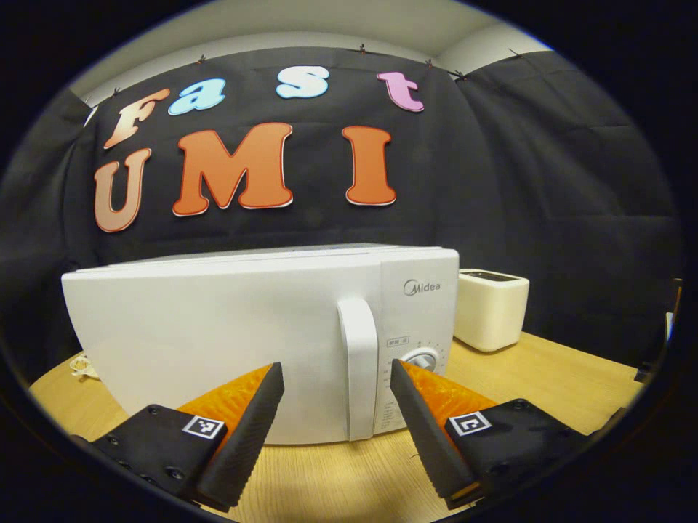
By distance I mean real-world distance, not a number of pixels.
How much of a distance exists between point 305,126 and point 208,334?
2.199 feet

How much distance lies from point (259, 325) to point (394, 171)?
2.155ft

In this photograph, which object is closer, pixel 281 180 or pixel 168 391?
pixel 168 391

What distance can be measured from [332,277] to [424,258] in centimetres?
7.3

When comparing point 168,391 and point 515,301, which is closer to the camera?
point 168,391

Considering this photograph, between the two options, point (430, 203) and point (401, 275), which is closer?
point (401, 275)

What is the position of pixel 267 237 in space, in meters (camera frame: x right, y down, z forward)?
(-0.216, -0.074, 0.586)

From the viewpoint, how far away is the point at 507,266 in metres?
0.756

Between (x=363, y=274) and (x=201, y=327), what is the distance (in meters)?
0.132

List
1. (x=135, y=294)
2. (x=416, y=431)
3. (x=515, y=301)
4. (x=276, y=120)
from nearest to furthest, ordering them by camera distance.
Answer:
(x=416, y=431) < (x=135, y=294) < (x=515, y=301) < (x=276, y=120)

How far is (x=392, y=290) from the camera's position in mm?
169

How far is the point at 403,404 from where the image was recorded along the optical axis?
4.35 inches

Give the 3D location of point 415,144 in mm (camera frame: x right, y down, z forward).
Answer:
(231, -444, 666)

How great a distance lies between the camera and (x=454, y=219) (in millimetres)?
708

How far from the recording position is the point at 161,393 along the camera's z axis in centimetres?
13.6

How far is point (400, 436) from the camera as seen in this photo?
0.193 metres

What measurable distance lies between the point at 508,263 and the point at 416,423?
892 millimetres

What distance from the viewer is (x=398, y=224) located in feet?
2.225

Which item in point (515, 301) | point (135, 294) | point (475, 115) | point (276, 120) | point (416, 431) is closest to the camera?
point (416, 431)

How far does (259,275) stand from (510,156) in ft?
3.193

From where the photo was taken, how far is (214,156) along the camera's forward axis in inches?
19.98

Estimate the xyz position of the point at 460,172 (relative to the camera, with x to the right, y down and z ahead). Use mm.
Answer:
(399, -354, 699)

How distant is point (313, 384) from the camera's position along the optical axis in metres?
0.167
